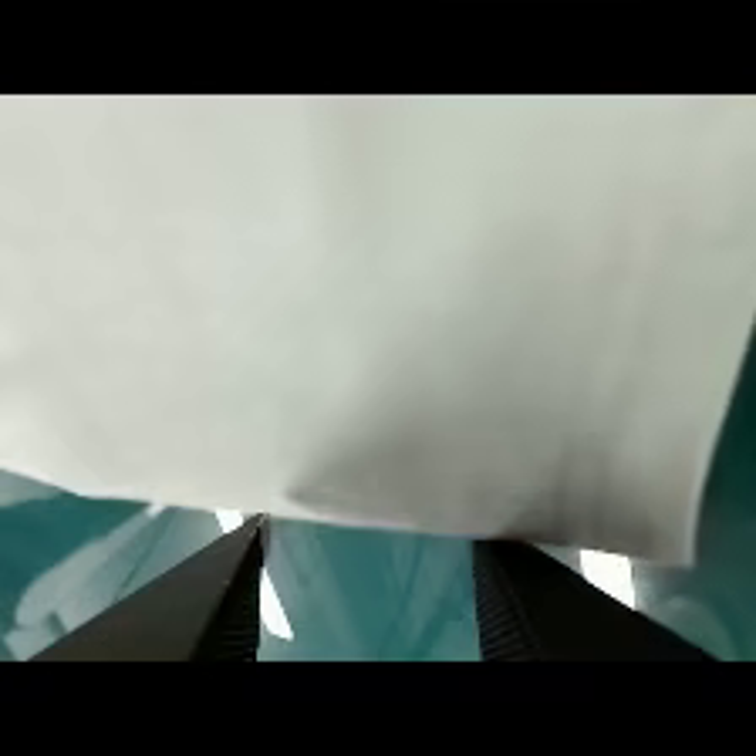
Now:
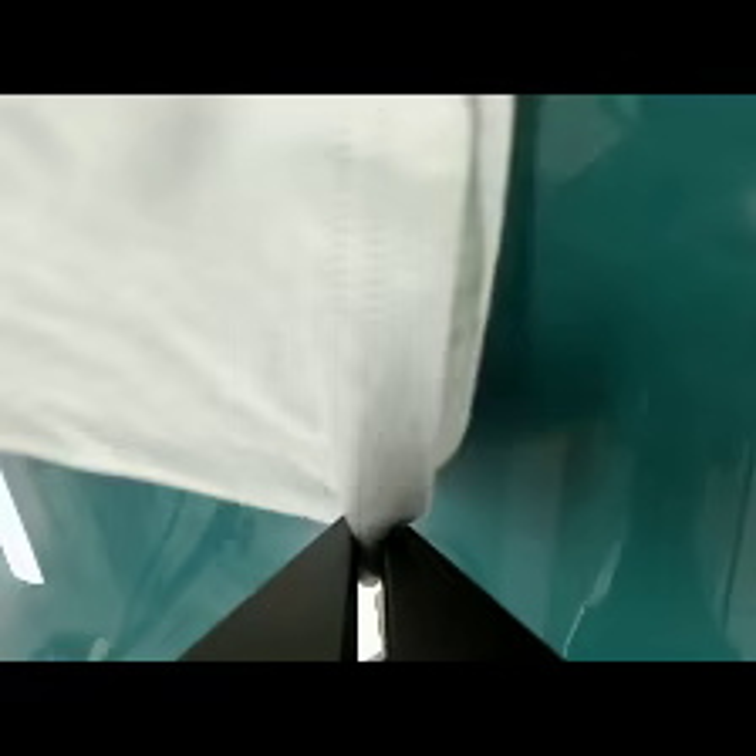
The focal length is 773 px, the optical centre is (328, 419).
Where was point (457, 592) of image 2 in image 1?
on the gripper
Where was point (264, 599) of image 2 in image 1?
on the gripper
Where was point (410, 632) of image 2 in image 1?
on the gripper
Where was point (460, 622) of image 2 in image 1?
on the gripper
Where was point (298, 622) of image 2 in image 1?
on the gripper
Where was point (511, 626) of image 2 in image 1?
on the gripper
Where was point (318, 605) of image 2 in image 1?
on the gripper
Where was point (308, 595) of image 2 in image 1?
on the gripper
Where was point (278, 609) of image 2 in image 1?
on the gripper
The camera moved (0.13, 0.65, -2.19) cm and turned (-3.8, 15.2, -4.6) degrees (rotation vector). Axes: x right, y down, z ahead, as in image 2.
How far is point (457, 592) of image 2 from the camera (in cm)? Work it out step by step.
Match in image 1: it moves with the camera, so can't triangulate
Depth ≈ 12.5 cm
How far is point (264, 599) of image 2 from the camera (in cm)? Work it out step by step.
Match in image 1: it moves with the camera, so can't triangulate
Depth ≈ 12.2 cm
